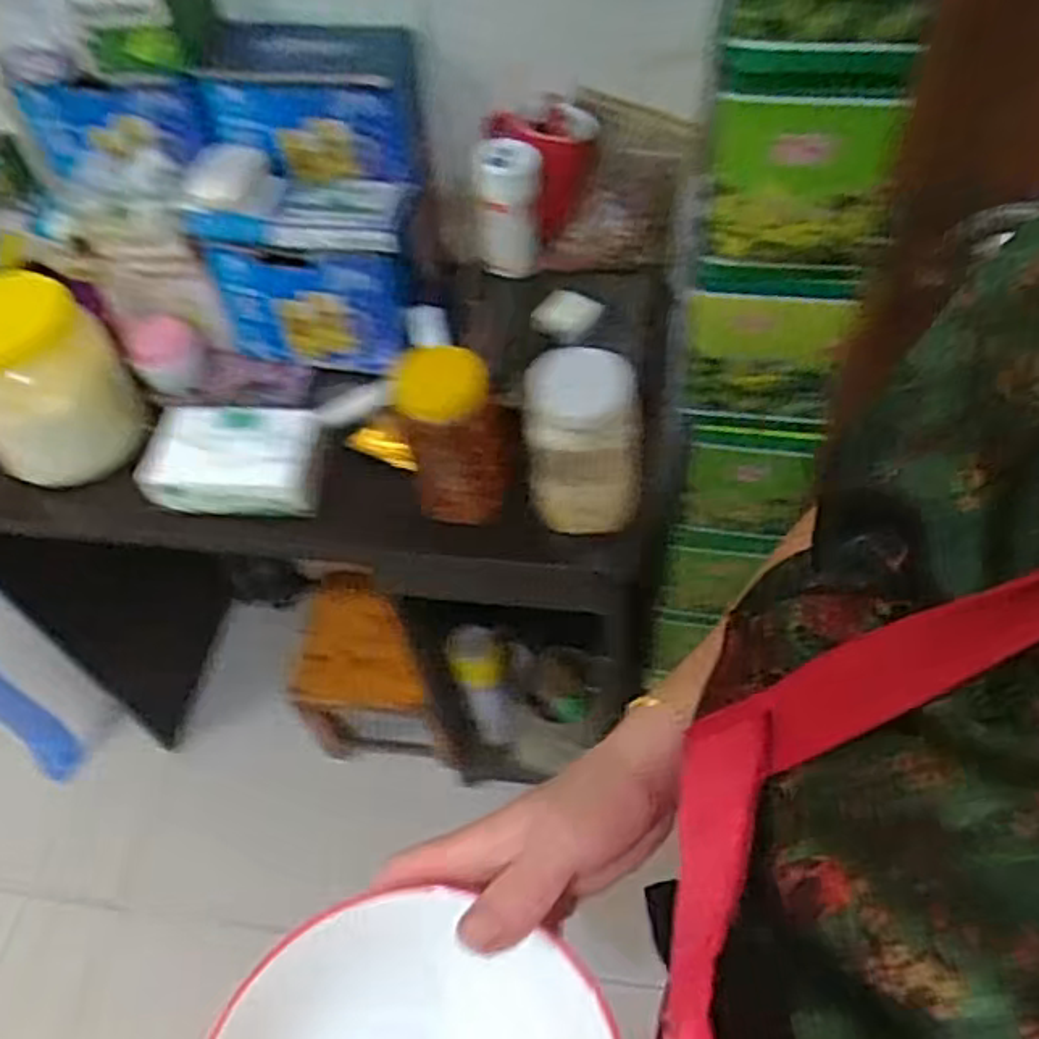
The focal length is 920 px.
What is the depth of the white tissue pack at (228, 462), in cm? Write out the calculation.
Endpoints: (139, 462), (320, 469)
Physical size: about 17.1 cm
Size in pixels = sqrt((320 - 139)^2 + (469 - 462)^2) = 181 px
Depth = focal length * physical size / size in pixels = 920 * 17.1 / 181 = 86.9 cm
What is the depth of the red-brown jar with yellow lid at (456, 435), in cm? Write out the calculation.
Endpoints: (428, 346), (479, 525)
Physical size: about 16.1 cm
Size in pixels = sqrt((479 - 428)^2 + (525 - 346)^2) = 186 px
Depth = focal length * physical size / size in pixels = 920 * 16.1 / 186 = 79.6 cm
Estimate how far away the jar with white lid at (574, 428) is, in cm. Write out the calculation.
Endpoints: (578, 345), (587, 534)
Physical size: about 15.9 cm
Size in pixels = sqrt((587 - 578)^2 + (534 - 345)^2) = 189 px
Depth = focal length * physical size / size in pixels = 920 * 15.9 / 189 = 77.4 cm
